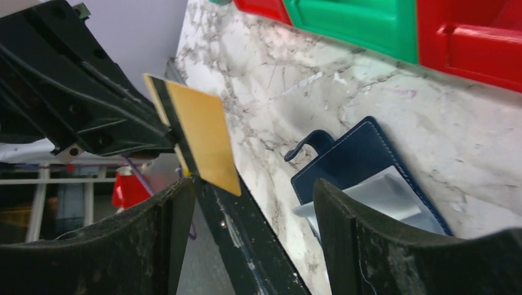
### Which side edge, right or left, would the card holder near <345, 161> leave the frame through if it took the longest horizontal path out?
Left.

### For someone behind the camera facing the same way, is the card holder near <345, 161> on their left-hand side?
No.

